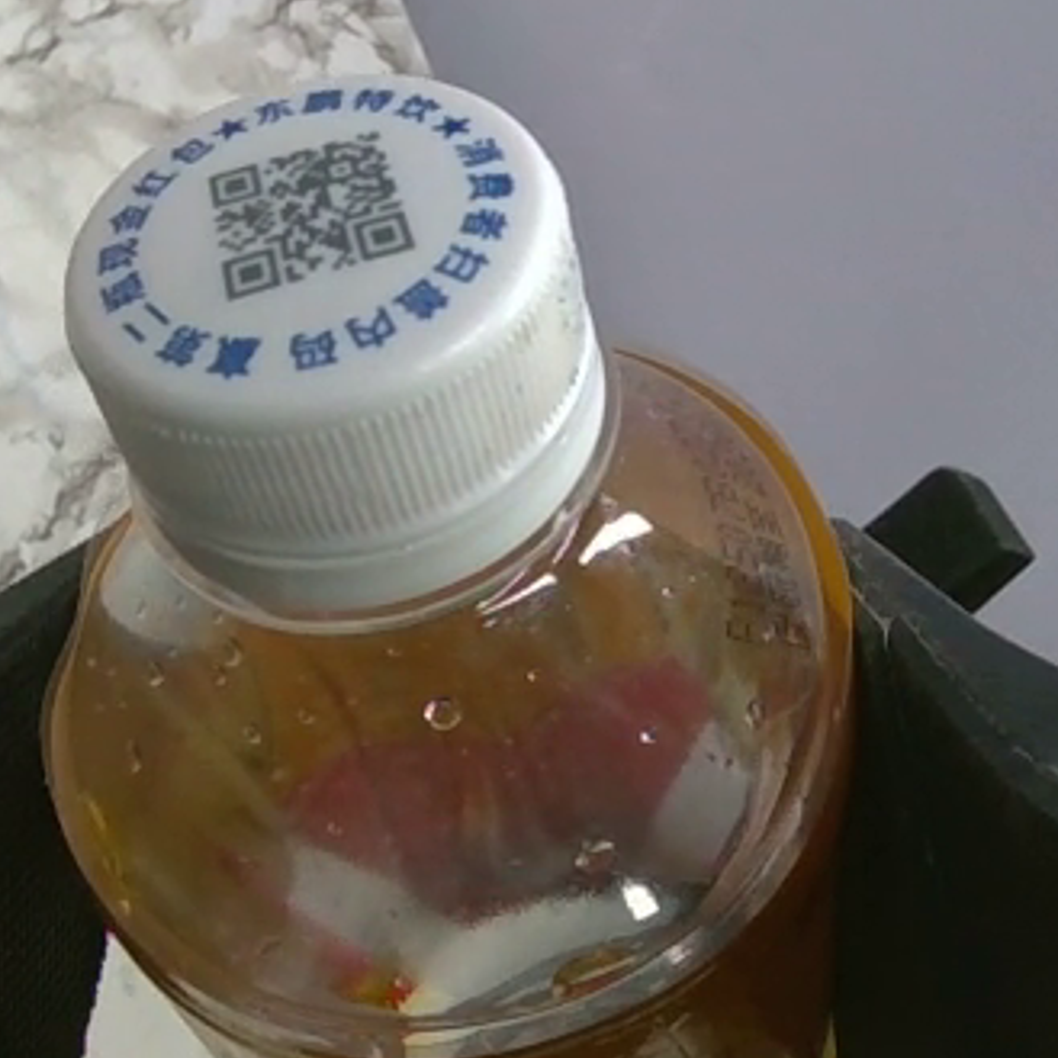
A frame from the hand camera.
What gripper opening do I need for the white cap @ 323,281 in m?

Close to 0.029 m.

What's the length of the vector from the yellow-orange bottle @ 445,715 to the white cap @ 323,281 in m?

I get 0.031 m.

